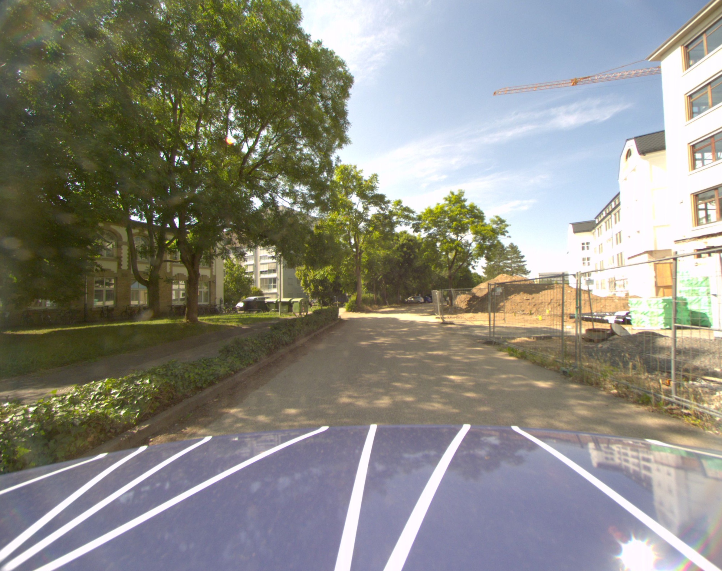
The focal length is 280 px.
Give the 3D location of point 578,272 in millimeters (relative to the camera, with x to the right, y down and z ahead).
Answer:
(55785, -3344, 67484)

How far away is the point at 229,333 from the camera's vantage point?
12.1m

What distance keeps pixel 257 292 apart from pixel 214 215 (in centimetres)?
4832

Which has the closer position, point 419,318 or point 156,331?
point 156,331

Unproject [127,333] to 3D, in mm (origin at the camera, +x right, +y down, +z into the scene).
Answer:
(-9503, 1977, 11762)

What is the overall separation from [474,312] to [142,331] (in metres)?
22.6

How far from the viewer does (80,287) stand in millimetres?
10581

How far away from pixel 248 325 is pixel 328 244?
242 inches

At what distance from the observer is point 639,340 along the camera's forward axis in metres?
6.71

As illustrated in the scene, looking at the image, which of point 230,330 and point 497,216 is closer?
point 230,330

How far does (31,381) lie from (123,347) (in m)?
3.00

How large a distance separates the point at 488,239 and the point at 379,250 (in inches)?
453

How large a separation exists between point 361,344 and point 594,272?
8120cm

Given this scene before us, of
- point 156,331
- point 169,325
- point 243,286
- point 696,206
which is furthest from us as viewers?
point 243,286

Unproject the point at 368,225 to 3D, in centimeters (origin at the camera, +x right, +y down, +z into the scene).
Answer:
(80, -538, 2479)

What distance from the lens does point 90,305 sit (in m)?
20.4

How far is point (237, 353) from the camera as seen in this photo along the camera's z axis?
19.8 ft

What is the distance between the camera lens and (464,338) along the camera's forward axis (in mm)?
10975

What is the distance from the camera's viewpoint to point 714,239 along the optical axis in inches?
711

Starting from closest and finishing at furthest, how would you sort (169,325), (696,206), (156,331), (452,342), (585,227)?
1. (452,342)
2. (156,331)
3. (169,325)
4. (696,206)
5. (585,227)

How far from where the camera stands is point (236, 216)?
281 inches

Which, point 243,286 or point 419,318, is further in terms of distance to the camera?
point 243,286

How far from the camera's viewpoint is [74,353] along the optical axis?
26.0 ft
